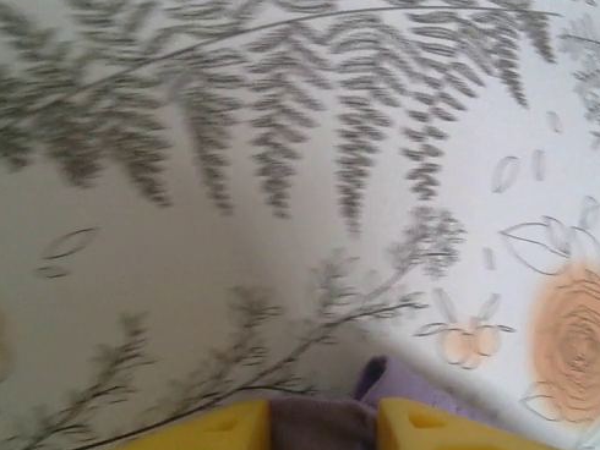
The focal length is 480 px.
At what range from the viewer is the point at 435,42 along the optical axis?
126mm

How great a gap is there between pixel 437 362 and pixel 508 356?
0.077 feet

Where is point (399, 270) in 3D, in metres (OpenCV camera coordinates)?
(0.024, 0.011, 0.116)

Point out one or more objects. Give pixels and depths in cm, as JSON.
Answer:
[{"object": "purple cloth", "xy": [409, 382], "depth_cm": 10.9}]

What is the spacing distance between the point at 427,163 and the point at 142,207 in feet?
0.230

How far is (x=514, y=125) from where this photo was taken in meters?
0.134

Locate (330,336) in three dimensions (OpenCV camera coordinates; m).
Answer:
(0.007, 0.025, 0.107)

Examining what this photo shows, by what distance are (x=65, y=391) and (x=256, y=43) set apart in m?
0.082

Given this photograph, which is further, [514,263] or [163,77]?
[514,263]

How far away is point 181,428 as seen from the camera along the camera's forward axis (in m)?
0.076

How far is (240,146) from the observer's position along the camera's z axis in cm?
10.4

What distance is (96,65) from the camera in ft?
0.313

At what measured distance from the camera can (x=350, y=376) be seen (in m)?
0.108

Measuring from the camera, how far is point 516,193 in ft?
0.432

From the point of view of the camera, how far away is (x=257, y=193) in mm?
105

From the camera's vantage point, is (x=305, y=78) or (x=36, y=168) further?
(x=305, y=78)

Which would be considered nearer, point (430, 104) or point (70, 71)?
point (70, 71)

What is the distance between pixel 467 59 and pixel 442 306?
0.067 m
